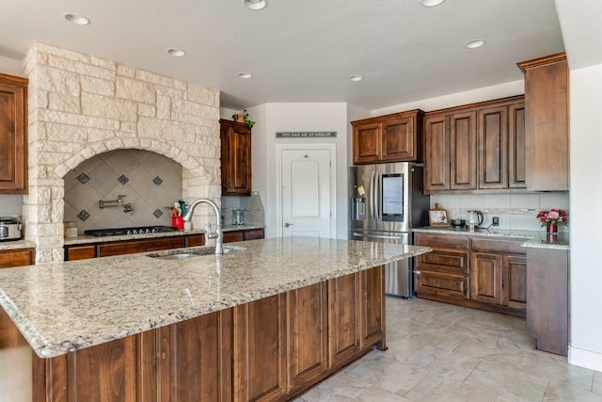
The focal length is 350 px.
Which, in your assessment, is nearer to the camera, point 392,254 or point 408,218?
point 392,254

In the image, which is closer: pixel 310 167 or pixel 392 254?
pixel 392 254

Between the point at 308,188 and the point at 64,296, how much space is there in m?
3.85

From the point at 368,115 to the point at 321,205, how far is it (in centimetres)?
168

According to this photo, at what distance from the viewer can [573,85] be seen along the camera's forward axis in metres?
2.63

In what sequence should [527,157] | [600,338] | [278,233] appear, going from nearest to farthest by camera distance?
[600,338], [527,157], [278,233]

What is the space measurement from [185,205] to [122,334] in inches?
147

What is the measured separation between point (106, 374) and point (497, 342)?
307cm

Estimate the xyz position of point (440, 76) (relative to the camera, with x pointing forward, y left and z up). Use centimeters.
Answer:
(400, -158, 141)

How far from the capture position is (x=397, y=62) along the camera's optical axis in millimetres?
3578

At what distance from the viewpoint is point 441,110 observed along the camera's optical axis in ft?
14.4

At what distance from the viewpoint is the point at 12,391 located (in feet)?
5.14

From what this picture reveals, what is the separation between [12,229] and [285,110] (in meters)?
3.39

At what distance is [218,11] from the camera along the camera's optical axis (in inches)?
102

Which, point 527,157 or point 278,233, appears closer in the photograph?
point 527,157

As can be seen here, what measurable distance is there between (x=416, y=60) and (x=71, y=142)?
11.2ft

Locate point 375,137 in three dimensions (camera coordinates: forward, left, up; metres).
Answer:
(4.84, -1.03, 0.86)

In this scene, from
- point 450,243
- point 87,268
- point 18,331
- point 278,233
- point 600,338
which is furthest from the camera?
point 278,233

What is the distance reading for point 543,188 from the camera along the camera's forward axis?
294cm

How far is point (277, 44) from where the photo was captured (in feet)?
10.3

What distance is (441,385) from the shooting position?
7.77ft

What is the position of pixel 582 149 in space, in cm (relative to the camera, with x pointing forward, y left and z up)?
(260, -208, 38)

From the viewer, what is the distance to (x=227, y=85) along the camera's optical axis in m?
4.25
